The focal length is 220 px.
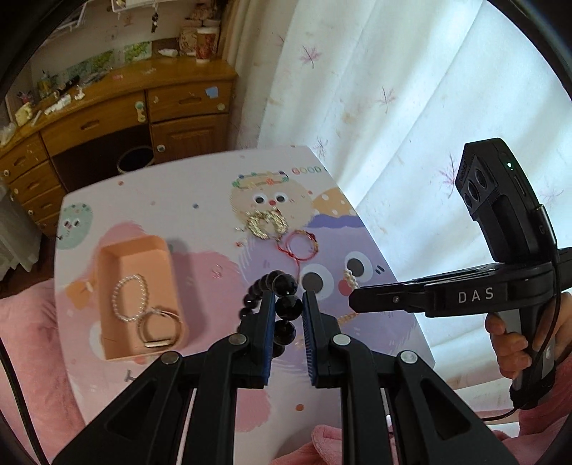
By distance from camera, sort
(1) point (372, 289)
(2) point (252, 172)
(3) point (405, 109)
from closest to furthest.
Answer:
(1) point (372, 289) < (3) point (405, 109) < (2) point (252, 172)

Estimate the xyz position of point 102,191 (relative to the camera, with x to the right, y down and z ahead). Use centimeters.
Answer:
(-40.0, -11.1, 34.8)

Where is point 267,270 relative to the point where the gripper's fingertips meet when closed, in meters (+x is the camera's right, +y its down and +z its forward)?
(-0.030, 0.013, 0.237)

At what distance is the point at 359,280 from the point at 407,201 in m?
0.176

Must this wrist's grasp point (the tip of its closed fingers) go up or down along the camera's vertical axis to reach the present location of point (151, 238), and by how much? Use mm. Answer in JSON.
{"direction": "up", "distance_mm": 42}

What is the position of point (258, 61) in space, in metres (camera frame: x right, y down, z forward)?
(-0.082, -0.561, 0.509)

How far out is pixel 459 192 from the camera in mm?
153

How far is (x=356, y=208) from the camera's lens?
0.496 m

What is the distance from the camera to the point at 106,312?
0.233 metres

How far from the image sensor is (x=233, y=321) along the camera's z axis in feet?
1.027

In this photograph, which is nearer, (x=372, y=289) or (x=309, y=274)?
(x=372, y=289)

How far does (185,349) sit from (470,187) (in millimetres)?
383

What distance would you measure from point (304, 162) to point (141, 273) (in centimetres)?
45.1

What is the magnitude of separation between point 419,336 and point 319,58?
68.4cm

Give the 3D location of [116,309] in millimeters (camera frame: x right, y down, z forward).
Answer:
(-263, 104, 258)

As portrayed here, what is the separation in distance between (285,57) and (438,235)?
1.694 feet

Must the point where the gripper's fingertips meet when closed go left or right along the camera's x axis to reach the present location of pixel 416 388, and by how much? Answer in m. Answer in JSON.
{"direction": "right", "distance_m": 0.041}

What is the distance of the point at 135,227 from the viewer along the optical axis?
33.8 centimetres

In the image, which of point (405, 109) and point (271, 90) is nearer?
point (405, 109)

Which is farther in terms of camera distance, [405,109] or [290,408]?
[405,109]

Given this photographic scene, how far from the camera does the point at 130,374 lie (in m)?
0.223

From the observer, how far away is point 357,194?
47.9 cm

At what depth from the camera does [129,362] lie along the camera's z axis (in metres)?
0.232

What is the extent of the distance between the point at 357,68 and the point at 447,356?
2.036ft

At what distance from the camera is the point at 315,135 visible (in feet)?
1.771

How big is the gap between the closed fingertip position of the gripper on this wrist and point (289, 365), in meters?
0.226

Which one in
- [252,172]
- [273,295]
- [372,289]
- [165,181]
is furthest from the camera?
[252,172]
